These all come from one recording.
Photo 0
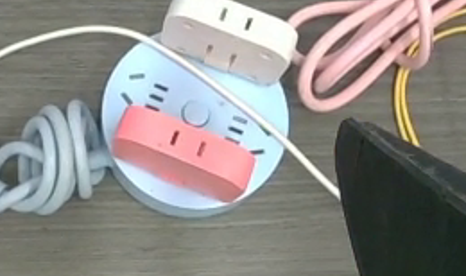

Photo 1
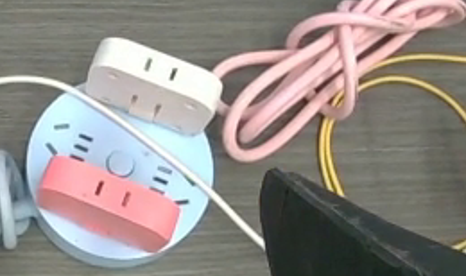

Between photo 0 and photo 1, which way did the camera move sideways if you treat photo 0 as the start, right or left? Right.
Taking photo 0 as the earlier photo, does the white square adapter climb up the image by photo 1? No.
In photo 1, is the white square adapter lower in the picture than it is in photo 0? Yes.
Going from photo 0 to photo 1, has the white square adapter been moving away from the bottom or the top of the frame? The top.
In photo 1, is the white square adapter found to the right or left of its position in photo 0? Left.
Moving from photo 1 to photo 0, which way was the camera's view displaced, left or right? Left.
